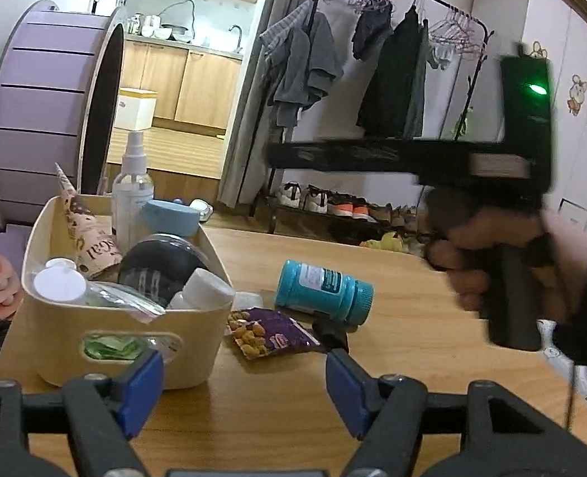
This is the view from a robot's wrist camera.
* **the spot at (167, 19) or the bin at (92, 327) farther away:** The spot at (167, 19).
* **the bench at (418, 361) distance to camera:** 15.2 inches.
* **measured distance the teal bottle at (324, 291) to the spot at (562, 390):** 12.8 inches.
